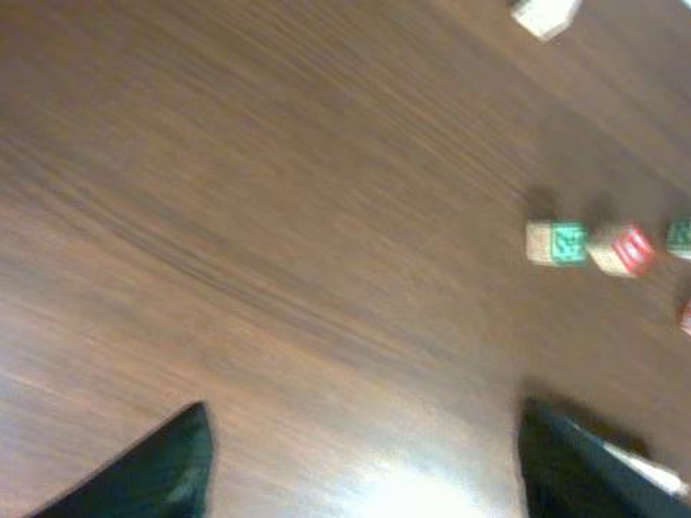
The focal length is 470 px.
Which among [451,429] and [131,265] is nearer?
[131,265]

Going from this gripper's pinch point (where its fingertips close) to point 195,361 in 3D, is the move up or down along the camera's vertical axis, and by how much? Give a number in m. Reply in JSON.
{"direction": "down", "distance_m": 0.037}

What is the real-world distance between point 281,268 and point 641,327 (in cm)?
32.9

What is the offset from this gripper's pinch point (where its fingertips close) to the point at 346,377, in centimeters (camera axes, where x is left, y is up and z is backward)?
(0.3, -5.5, -25.7)

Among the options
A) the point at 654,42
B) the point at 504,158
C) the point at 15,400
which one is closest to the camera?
the point at 15,400

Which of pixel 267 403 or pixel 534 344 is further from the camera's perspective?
pixel 534 344

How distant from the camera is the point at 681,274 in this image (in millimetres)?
419

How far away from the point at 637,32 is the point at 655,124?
0.270ft

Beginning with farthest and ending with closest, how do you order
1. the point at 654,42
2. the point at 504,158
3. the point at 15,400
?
the point at 654,42 → the point at 504,158 → the point at 15,400

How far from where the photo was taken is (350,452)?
356 mm

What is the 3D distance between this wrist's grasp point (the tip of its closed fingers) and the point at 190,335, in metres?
0.26

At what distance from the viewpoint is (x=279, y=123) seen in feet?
1.09

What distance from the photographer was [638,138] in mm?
402

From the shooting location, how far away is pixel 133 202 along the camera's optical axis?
315mm

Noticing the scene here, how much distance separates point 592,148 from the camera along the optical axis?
1.284 feet

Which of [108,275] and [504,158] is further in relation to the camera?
[504,158]

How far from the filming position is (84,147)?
30.7 centimetres

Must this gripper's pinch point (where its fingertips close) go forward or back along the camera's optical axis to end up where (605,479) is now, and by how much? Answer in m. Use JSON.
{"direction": "back", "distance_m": 0.033}

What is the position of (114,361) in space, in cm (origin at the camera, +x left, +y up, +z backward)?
(15.3, -6.8, -31.7)

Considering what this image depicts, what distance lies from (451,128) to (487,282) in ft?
0.41

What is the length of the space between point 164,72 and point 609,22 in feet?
1.20

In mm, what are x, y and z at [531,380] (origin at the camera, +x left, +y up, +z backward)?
(-158, -103, -388)

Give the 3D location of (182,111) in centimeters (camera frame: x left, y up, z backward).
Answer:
(10.9, 9.9, -31.9)

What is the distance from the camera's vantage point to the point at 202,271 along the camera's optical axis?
326 mm

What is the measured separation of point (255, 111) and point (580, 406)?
1.195 feet

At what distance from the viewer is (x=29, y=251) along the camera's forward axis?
0.30m

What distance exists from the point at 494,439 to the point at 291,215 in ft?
0.81
